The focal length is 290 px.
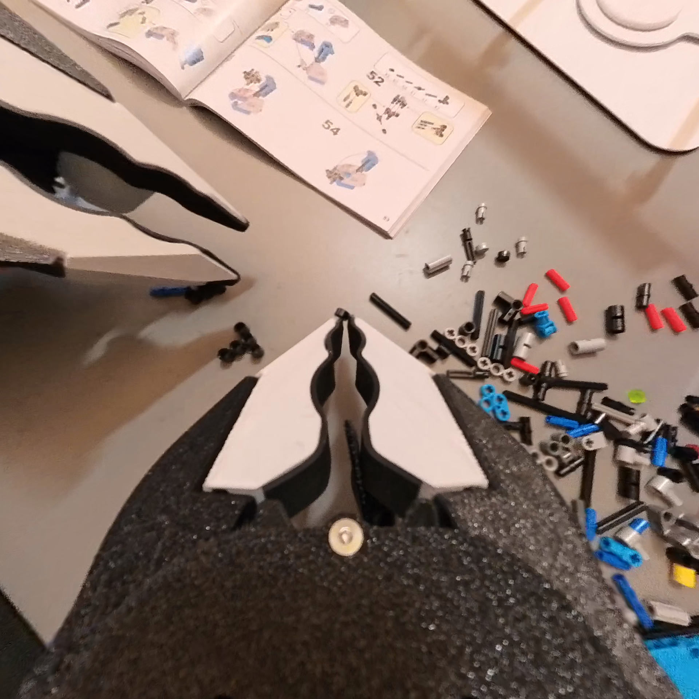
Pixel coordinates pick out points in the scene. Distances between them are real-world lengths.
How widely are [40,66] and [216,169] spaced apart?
0.346 feet

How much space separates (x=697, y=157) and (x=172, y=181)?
335 mm

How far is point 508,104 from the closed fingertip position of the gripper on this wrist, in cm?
21.1

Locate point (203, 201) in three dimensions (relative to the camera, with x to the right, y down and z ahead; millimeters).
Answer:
(-69, -70, 138)

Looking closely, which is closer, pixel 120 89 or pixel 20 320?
pixel 20 320

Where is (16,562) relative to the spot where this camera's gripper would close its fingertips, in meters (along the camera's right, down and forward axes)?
(-0.176, 0.128, 0.004)

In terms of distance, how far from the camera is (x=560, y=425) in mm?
165

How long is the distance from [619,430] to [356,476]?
0.153 m

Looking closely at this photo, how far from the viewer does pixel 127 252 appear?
11.2 centimetres

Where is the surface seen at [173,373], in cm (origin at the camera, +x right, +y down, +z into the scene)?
(-10.6, 1.4, 17.6)

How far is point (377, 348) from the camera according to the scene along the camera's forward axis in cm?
10.9

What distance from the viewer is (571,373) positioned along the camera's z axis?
0.176 metres

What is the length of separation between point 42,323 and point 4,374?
0.035m

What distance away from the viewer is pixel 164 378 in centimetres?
17.6

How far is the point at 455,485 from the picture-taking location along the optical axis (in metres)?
0.064

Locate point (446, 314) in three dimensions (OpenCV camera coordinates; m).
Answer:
(0.061, -0.022, 0.184)

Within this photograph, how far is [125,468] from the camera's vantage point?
0.166 meters

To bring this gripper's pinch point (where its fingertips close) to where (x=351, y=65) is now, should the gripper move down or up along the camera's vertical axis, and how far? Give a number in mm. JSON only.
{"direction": "up", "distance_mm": 191}

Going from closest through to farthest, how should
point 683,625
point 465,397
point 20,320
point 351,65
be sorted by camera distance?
point 465,397 < point 683,625 < point 20,320 < point 351,65

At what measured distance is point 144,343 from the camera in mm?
180

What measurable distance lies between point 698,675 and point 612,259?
218 millimetres

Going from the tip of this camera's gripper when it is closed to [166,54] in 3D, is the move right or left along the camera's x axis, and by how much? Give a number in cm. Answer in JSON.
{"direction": "left", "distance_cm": 12.5}

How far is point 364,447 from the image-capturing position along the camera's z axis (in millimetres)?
73

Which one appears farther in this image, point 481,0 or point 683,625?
point 481,0

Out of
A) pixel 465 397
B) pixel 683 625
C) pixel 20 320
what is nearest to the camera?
pixel 465 397

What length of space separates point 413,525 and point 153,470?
5.9 cm

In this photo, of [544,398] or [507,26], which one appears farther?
[507,26]
